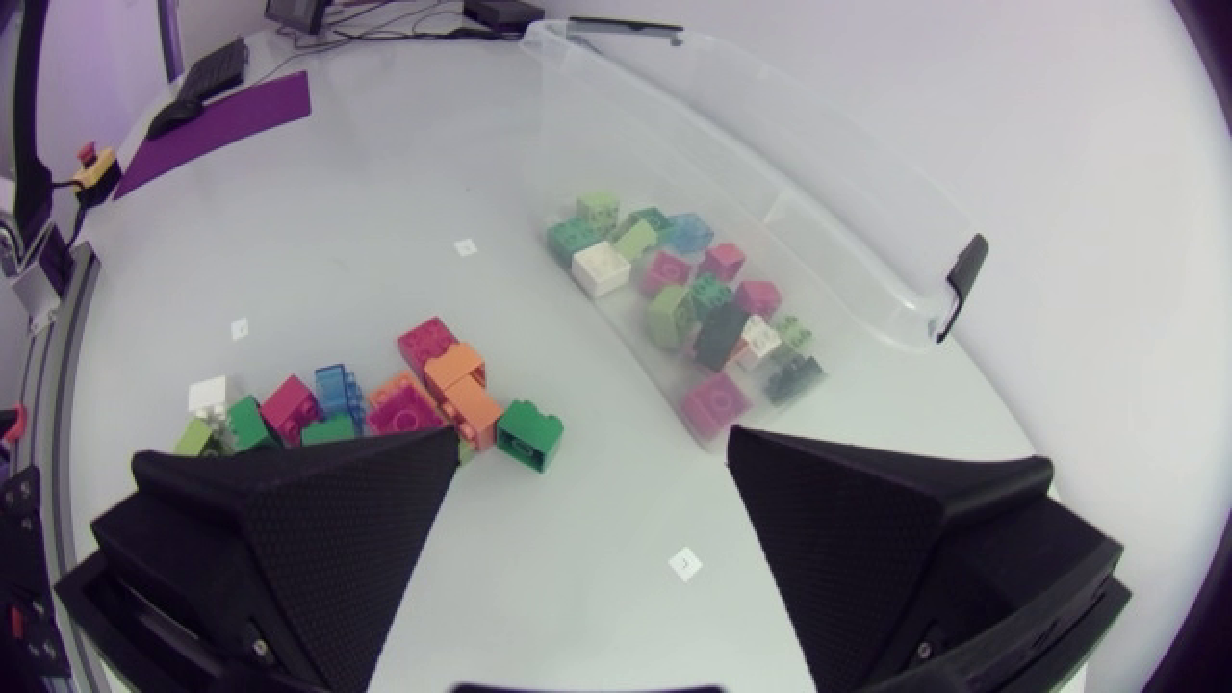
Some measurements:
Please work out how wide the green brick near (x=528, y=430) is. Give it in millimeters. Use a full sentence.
To fit around the green brick near (x=528, y=430), the fingers should spread 34 millimeters.
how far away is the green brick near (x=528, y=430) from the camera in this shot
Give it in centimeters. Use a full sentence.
The green brick near (x=528, y=430) is at a depth of 22.3 centimeters.
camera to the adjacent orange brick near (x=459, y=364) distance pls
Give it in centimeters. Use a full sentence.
The camera sees the adjacent orange brick near (x=459, y=364) at a depth of 23.9 centimeters.
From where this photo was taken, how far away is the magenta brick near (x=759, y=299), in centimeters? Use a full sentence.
Seen from the camera, the magenta brick near (x=759, y=299) lies at a depth of 17.9 centimeters.
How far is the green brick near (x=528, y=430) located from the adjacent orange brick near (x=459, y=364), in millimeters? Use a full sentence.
Measured in 3D, the distance from the green brick near (x=528, y=430) to the adjacent orange brick near (x=459, y=364) is 56 millimeters.
